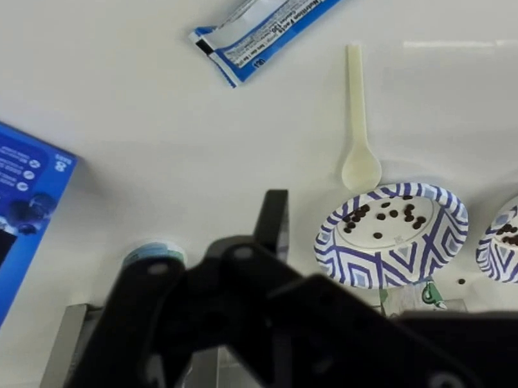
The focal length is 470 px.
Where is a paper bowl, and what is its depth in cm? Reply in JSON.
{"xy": [383, 250], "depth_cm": 50.7}
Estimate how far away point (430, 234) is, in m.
0.488
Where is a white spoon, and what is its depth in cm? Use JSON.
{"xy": [363, 167], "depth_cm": 43.0}
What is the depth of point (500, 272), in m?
0.514
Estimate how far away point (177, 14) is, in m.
0.320
